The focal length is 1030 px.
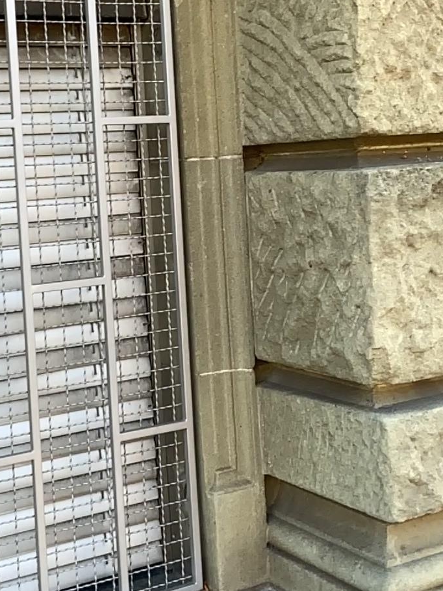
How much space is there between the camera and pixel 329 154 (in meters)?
2.27

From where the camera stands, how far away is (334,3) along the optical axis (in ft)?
6.87

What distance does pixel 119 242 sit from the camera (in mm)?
2412

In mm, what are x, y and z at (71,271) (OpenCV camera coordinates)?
(-351, -55, 2404)

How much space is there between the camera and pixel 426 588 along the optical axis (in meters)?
2.27

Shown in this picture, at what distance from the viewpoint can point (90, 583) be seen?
96.5 inches

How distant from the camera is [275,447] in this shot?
7.99 feet

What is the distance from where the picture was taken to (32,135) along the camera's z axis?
232 cm

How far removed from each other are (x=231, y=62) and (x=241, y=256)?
45 centimetres

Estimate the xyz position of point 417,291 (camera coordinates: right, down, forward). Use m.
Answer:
(0.40, -0.01, 2.16)

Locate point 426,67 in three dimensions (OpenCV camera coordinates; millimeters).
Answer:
(430, -478, 2158)

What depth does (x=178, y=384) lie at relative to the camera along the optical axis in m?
2.55

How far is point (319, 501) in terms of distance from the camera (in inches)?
94.4
